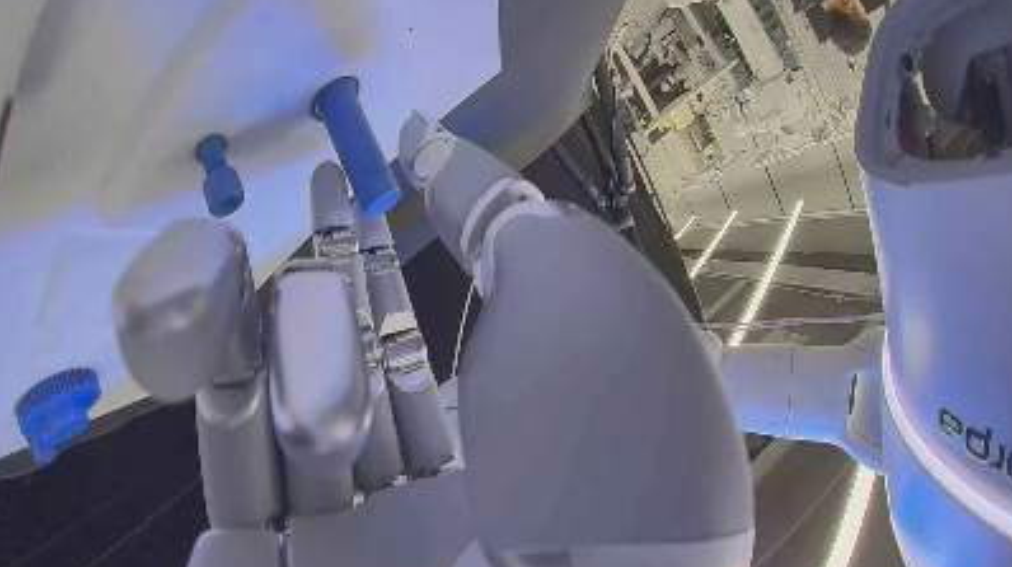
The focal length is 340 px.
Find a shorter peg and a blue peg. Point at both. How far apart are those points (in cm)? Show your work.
Shorter peg: at (214, 171), depth ≈ 9.1 cm
Blue peg: at (354, 143), depth ≈ 11.5 cm
Difference across the image ≈ 4.3 cm
Depth difference = 11.5 − 9.1 = 2.4 cm
Total distance = √(difference across the image² + depth difference²) = √(4.3² + 2.4²) = 4.9 cm
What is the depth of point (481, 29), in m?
0.162
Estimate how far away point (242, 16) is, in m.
0.071
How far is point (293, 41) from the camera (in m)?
0.092
